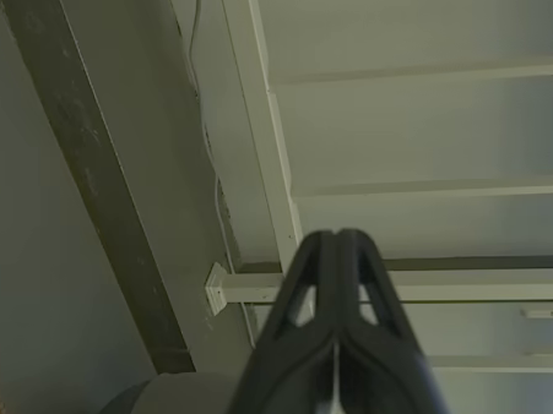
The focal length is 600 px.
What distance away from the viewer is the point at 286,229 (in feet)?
3.285

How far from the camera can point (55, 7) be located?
71.2 centimetres

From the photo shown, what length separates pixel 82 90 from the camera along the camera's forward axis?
30.26 inches

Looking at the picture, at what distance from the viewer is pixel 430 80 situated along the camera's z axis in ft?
2.687

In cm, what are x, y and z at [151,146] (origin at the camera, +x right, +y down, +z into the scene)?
(-18.7, -9.1, 92.1)

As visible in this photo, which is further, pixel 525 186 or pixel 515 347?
pixel 515 347

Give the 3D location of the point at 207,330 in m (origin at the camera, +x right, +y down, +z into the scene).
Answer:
(-0.125, 0.226, 1.108)

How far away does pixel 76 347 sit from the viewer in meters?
0.824

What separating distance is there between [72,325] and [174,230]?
232 millimetres

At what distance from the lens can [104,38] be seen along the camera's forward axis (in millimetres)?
799

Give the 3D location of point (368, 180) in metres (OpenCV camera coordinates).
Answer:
(0.182, -0.052, 1.181)

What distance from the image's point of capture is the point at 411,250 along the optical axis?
1216 millimetres

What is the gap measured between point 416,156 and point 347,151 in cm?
13.0

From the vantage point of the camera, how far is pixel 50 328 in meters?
0.774

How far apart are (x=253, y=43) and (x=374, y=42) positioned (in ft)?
1.008

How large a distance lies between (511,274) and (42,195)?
75.8 cm

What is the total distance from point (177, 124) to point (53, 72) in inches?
11.20

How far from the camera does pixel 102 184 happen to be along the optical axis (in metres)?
0.846

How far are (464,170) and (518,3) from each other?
312mm
